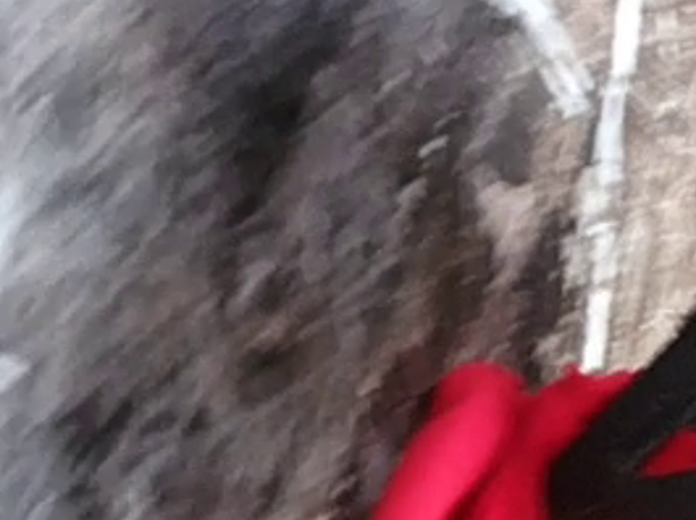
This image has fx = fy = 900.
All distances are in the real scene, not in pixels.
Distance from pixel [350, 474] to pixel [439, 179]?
0.05 metres
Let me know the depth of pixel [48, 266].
0.09 metres
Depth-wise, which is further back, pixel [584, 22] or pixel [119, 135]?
pixel [584, 22]
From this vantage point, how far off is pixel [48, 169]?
0.09 metres
